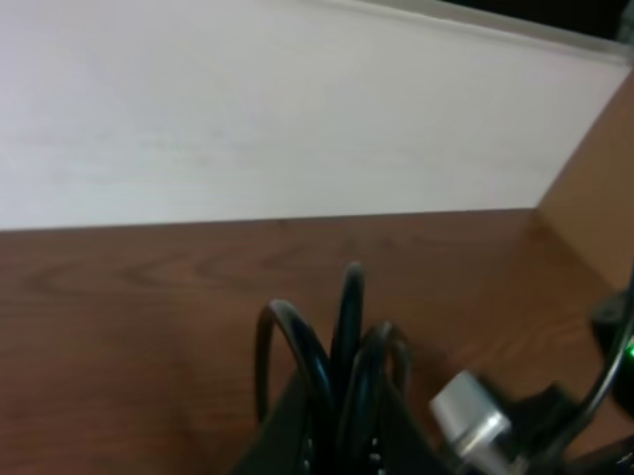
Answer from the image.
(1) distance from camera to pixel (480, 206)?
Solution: 94 centimetres.
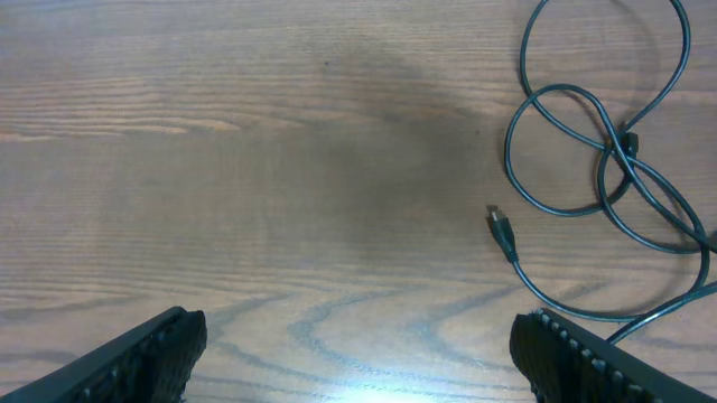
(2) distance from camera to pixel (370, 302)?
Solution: 34 centimetres.
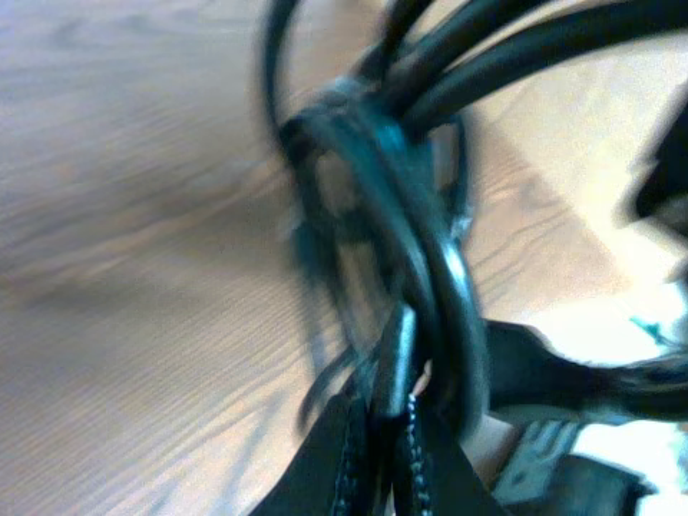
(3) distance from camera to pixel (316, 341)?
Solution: 47 centimetres.
